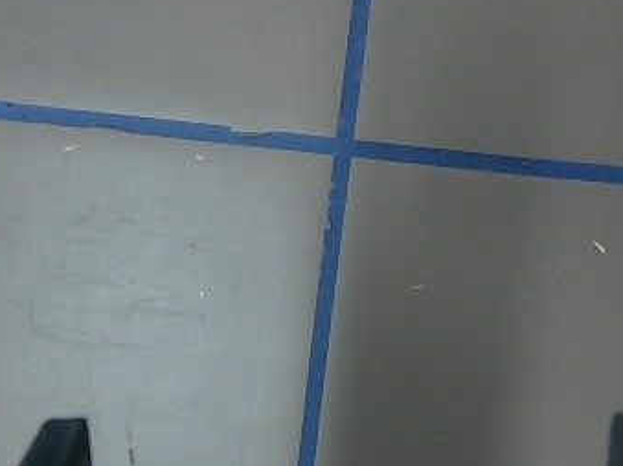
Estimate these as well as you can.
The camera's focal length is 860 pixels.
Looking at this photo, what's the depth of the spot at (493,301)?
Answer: The depth is 0.489 m.
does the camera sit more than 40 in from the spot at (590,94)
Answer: nope
